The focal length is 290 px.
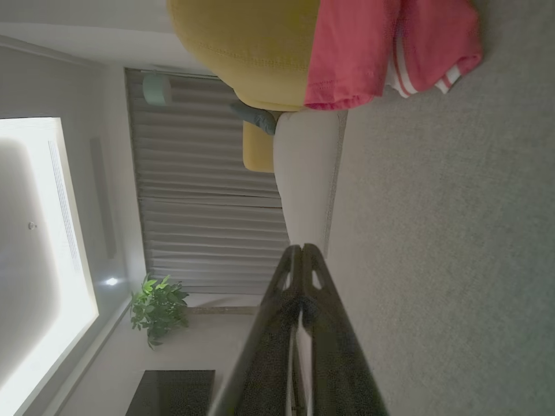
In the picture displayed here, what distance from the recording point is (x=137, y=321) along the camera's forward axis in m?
3.408

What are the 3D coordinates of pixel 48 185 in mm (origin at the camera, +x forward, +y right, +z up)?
(2948, -2248, 215)

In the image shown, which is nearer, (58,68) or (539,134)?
(539,134)

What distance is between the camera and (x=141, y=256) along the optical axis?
4.135 metres

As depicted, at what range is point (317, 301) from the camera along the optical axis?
0.074m

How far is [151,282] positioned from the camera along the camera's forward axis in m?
3.723

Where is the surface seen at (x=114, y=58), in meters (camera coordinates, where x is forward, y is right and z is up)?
(2.849, -1.521, 1.398)

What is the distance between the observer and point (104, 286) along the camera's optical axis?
12.407 feet

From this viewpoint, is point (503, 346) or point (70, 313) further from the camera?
point (70, 313)

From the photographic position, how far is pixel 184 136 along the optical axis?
12.327ft

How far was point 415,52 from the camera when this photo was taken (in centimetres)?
16.7

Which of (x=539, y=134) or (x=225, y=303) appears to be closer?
(x=539, y=134)

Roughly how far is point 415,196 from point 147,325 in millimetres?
3907

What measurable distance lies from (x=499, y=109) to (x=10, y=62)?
3.175 metres

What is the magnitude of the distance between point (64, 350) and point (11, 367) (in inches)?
19.67

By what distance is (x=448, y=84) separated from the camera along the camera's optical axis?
0.539 ft

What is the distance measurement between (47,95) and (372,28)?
340.1cm

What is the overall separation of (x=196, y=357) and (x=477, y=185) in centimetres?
359.6

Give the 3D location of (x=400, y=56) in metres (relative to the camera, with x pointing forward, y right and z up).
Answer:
(0.178, 0.077, 0.094)

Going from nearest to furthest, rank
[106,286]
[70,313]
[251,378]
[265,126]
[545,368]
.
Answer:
[251,378] → [545,368] → [265,126] → [70,313] → [106,286]

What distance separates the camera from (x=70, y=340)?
308.7cm

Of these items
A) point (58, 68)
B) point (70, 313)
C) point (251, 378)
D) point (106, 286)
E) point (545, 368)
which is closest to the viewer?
point (251, 378)

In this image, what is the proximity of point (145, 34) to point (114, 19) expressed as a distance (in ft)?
0.527
